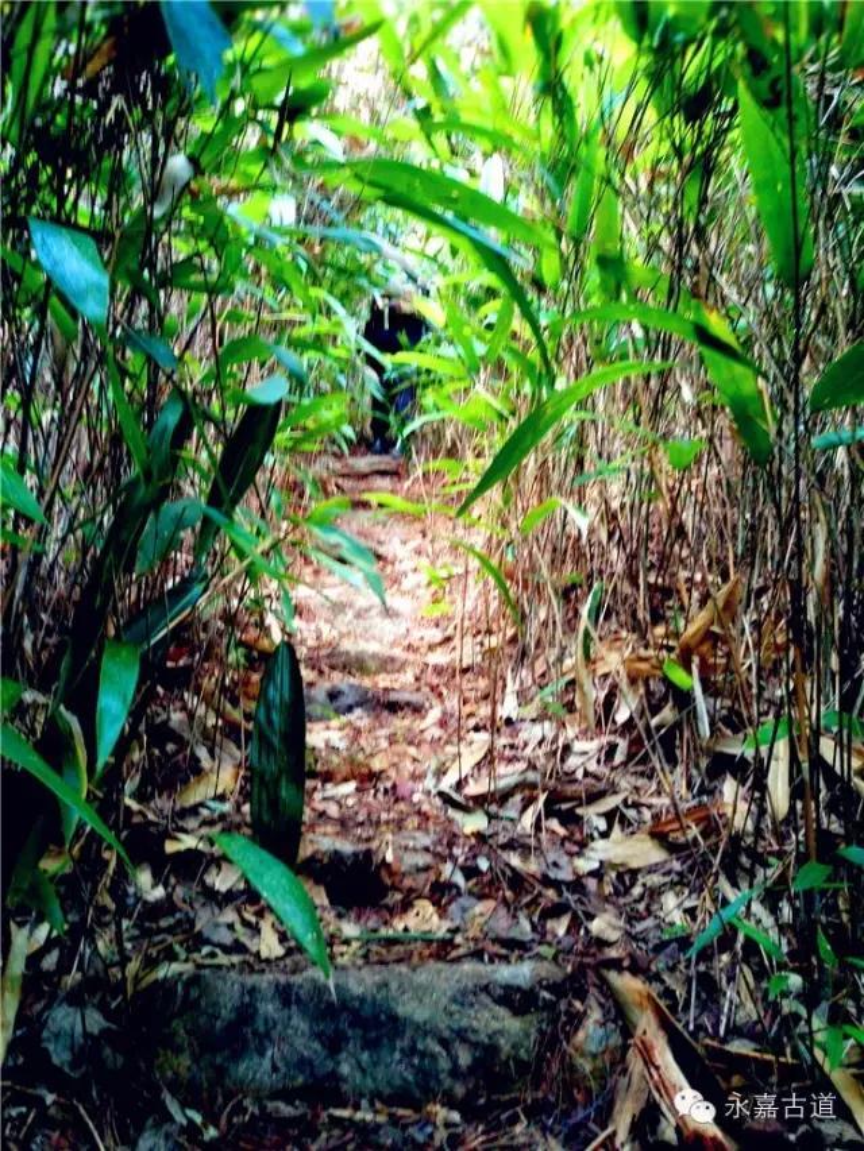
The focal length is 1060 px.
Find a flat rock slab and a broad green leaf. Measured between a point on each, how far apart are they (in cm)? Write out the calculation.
Flat rock slab: at (354, 1031), depth ≈ 137.6 cm
Broad green leaf: at (443, 196), depth ≈ 124.8 cm
Gap across the image ≈ 104.7 cm
Depth gap = 137.6 - 124.8 = 12.8 cm
Distance = √(gap across the image² + depth gap²) = √(104.7² + 12.8²) = 105.5 cm
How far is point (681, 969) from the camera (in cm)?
142.9
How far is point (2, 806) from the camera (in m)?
1.17
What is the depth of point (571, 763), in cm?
183.2
